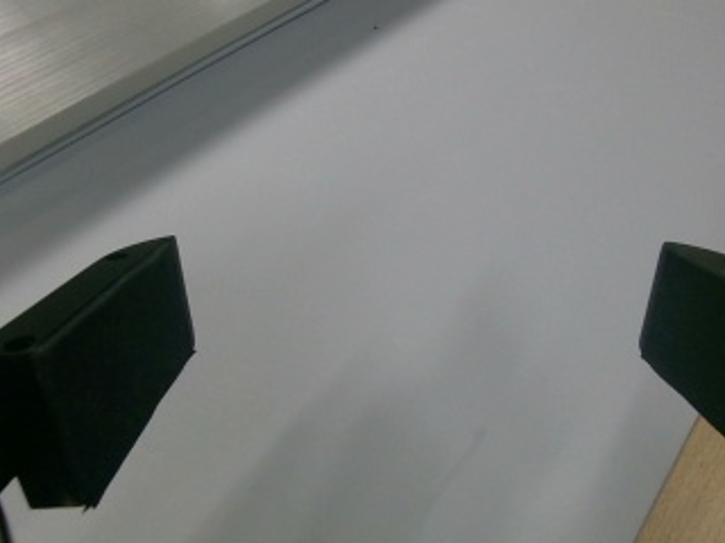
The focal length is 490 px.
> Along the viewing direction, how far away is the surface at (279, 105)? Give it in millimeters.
221 millimeters
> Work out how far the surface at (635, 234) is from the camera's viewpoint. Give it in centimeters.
17.9 centimeters
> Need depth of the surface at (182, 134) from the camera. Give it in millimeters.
211 millimeters
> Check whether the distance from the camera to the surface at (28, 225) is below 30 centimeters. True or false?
true
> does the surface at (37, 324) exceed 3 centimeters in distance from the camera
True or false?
true
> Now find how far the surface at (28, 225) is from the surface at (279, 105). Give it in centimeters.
10.9 centimeters
